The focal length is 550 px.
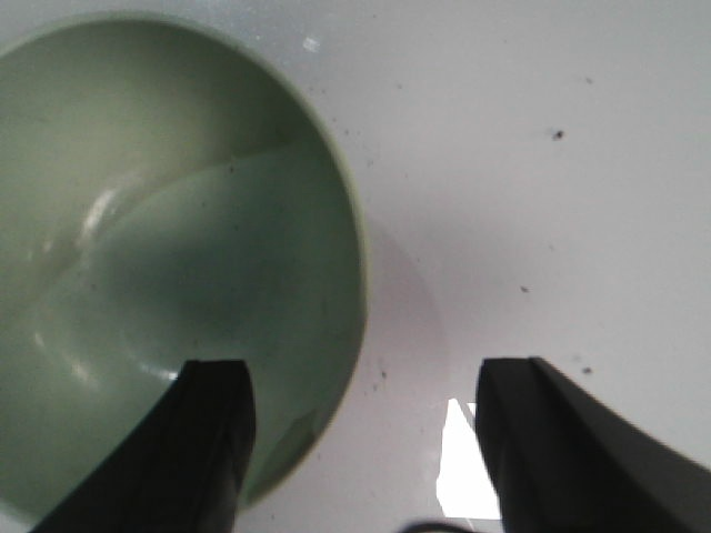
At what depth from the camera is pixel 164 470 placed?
8.1 cm

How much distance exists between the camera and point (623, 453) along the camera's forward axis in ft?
0.255

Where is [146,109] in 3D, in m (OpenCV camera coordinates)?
(-0.069, -0.048, 0.185)

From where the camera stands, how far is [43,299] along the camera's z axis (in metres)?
0.201

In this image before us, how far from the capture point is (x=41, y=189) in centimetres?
19.1

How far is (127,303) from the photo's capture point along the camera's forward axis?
0.204m

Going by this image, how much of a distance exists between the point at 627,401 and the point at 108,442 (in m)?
0.182

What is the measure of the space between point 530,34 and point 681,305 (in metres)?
0.110

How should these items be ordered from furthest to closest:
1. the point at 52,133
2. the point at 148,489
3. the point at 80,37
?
the point at 52,133 > the point at 80,37 > the point at 148,489

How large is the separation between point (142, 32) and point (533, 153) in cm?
13.6

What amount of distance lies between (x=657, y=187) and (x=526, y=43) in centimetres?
6.9

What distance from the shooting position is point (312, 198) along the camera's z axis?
0.199 metres

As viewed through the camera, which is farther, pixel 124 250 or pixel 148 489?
pixel 124 250

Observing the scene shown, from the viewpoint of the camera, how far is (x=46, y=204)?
0.194 meters

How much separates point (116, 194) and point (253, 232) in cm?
5.2

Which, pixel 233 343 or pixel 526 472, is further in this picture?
pixel 233 343

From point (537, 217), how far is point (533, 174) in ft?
0.050

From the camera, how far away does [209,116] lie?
0.625 ft

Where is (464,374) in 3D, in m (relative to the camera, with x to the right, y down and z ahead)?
(0.041, 0.044, 0.197)

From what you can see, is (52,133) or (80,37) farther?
(52,133)

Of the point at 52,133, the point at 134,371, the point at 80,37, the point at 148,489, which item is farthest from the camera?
the point at 134,371

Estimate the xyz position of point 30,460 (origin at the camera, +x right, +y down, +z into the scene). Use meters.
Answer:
(-0.105, 0.068, 0.180)

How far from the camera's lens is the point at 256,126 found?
0.195 meters
